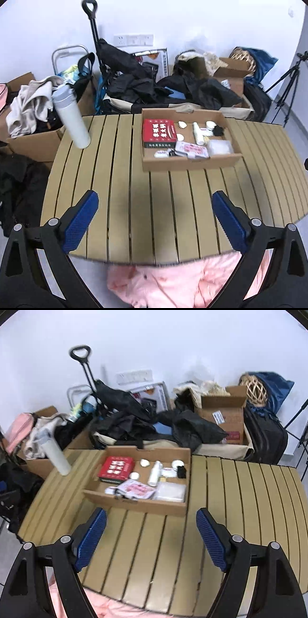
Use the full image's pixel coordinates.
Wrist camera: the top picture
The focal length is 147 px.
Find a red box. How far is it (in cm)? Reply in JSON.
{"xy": [159, 135], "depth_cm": 46.8}
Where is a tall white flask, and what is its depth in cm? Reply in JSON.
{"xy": [71, 119], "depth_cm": 36.5}
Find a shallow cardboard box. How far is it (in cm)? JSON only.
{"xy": [191, 163], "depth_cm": 40.9}
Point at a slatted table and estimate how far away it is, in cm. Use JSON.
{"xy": [117, 189], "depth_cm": 39.5}
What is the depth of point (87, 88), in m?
0.691
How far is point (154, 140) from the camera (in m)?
0.455
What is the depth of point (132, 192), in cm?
39.3
